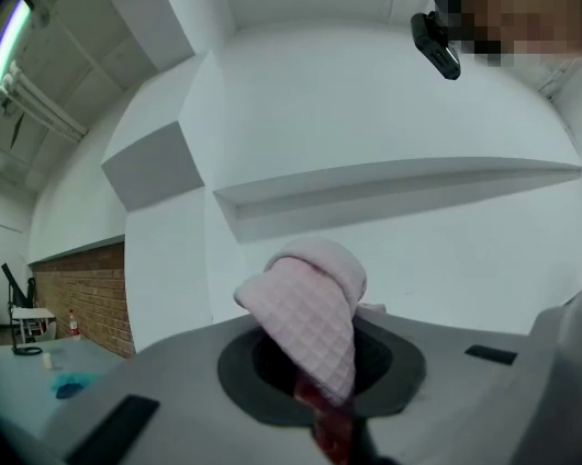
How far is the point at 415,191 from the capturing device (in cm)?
54.1

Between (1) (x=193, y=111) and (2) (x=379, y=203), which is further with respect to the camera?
(2) (x=379, y=203)

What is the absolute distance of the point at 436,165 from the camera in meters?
0.444

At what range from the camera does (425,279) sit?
18.87 inches

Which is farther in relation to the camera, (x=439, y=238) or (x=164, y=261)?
(x=439, y=238)

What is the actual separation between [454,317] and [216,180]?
991mm

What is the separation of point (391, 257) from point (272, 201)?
48.1 cm

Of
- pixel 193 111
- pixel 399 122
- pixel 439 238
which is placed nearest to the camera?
pixel 193 111

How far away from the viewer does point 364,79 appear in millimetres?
493

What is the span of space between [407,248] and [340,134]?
18.30 inches

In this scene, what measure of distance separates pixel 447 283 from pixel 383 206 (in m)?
0.398

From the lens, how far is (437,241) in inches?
19.41

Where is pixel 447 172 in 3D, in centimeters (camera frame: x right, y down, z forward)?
(68.0, -25.8, 51.0)

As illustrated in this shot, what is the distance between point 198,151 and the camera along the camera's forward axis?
42.4cm

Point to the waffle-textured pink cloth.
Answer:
(310, 318)

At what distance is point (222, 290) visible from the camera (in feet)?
1.475

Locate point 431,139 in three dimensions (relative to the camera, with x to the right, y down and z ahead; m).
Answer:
(0.484, -0.324, 0.406)

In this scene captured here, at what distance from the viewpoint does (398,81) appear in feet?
1.544
